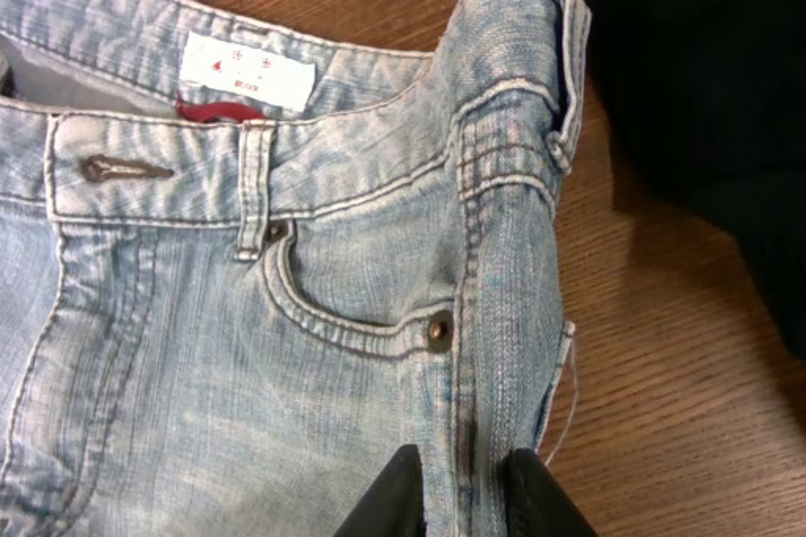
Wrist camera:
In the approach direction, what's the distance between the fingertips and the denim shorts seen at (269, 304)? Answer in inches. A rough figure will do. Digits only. 4
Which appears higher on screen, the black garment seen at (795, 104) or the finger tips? the black garment seen at (795, 104)
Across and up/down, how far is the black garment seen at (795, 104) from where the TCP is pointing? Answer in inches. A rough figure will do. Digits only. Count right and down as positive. [+3, -2]
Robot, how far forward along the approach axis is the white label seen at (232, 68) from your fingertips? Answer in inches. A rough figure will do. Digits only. 5
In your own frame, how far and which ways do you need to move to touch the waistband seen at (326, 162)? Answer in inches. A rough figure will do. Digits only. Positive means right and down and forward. [-2, -1, +4]
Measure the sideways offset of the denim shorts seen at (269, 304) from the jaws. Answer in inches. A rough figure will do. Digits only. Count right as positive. -3
